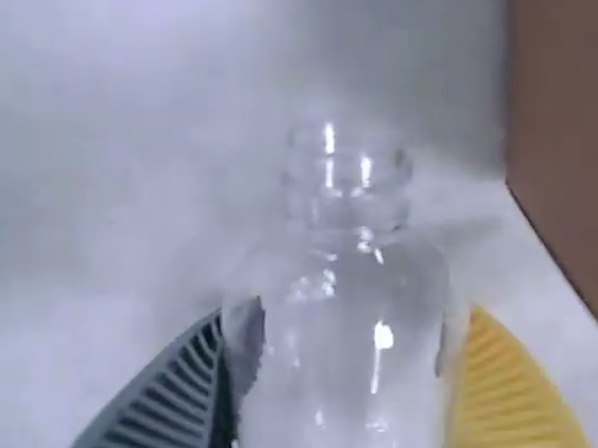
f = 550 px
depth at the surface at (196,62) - 10.4 cm
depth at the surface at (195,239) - 11.9 cm
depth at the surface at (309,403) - 8.8 cm
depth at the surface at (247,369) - 9.6 cm
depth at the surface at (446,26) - 10.1 cm
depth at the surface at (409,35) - 10.1 cm
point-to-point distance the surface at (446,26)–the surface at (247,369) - 7.1 cm
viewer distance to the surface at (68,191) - 11.4 cm
